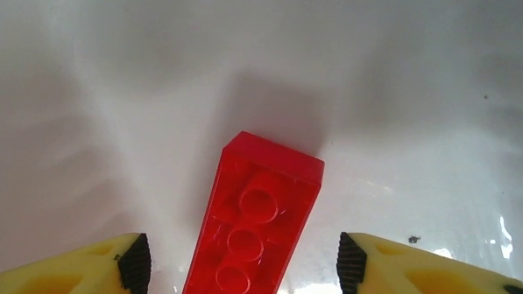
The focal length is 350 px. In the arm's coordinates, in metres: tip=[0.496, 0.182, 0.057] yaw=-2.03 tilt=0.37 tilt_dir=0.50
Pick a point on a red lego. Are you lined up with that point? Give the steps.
Red lego: pixel (266, 185)
Where the gripper would land: (259, 221)
Gap right in the picture ~ 0.002 m
Gap up in the picture ~ 0.012 m
Picture right, in the arm's axes = (cos(yaw), sin(yaw)) = (cos(-2.03), sin(-2.03)) = (-0.443, -0.896)
Picture up, in the arm's axes = (-sin(yaw), cos(yaw)) = (0.896, -0.443)
Move = gap right * picture right + gap up * picture up = 0.002 * (-0.443, -0.896) + 0.012 * (0.896, -0.443) = (0.010, -0.007) m
New position = tip + move = (0.496, 0.182) + (0.010, -0.007) = (0.506, 0.175) m
Length of the move = sqrt(0.010**2 + (-0.007)**2) = 0.012 m
Lined up (within 0.02 m)? 0.012 < 0.02, so yes
